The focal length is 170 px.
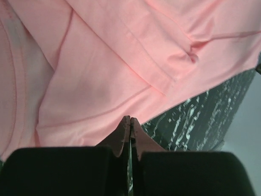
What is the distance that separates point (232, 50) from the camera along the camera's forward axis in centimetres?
34.7

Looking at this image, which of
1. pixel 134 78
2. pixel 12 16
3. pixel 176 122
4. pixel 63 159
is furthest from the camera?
pixel 176 122

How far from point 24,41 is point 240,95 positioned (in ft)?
2.225

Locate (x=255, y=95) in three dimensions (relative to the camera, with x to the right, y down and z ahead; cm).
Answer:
(49.3, -1.0, 63.9)

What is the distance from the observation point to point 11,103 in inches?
4.90

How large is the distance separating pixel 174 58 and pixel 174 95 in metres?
0.066

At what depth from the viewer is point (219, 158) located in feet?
0.108

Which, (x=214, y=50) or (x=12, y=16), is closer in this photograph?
(x=12, y=16)

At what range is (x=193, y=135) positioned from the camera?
0.431 metres

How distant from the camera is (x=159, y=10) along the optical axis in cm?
16.3

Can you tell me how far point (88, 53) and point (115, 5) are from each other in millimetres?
44

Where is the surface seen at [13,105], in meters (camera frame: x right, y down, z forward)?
(-0.089, 0.006, 0.126)

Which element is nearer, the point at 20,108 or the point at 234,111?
the point at 20,108

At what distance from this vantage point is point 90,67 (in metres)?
0.144

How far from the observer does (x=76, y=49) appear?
0.131 metres

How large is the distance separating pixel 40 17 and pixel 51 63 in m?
0.031

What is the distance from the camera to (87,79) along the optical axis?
0.481 ft

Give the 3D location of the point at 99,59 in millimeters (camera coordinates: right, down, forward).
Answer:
(-27, -34, 147)

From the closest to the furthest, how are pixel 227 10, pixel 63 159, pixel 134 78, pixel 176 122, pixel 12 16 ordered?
pixel 63 159 < pixel 12 16 < pixel 134 78 < pixel 227 10 < pixel 176 122

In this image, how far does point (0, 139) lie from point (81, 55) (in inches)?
3.59

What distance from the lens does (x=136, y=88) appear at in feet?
0.625

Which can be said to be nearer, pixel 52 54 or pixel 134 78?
pixel 52 54

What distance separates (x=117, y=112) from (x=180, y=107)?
163 millimetres
